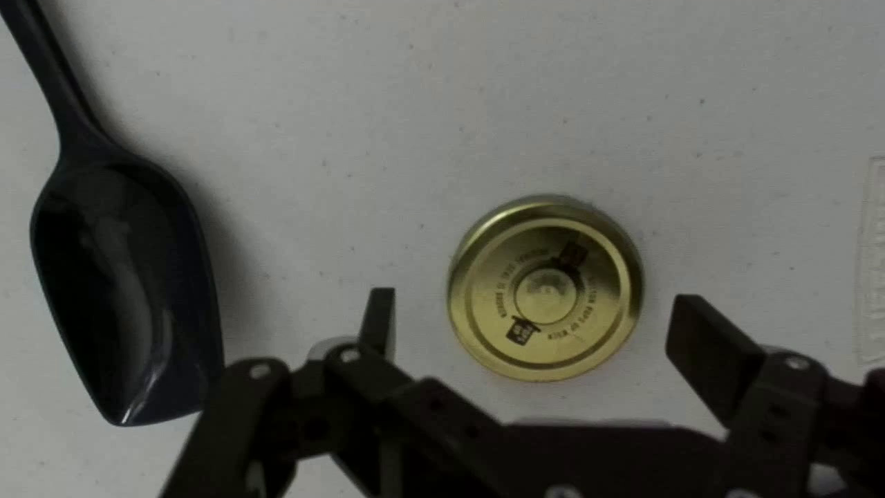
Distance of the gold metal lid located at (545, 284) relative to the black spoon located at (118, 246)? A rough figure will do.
approximately 0.13 m
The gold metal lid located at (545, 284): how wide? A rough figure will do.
approximately 0.06 m
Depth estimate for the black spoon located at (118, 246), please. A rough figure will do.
approximately 0.15 m
